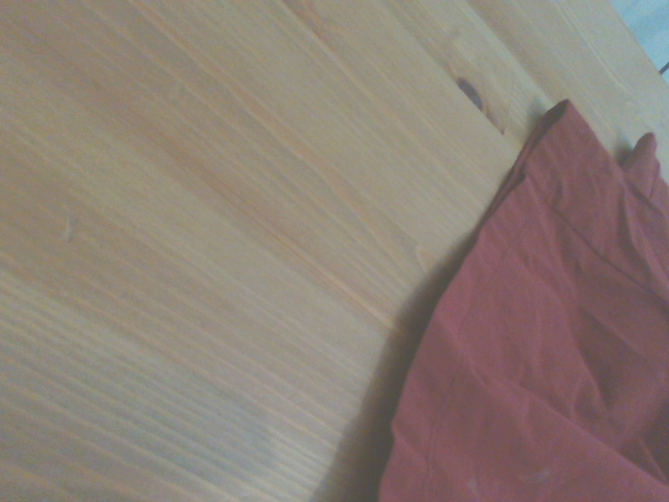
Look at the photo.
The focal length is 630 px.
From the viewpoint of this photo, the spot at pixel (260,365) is 184 millimeters away.
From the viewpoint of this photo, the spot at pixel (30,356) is 143 millimeters away.
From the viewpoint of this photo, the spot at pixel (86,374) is 150 millimeters away.
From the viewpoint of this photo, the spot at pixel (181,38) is 192 millimeters away.
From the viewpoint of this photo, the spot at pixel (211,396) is 171 millimeters away.
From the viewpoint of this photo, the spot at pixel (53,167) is 158 millimeters away.
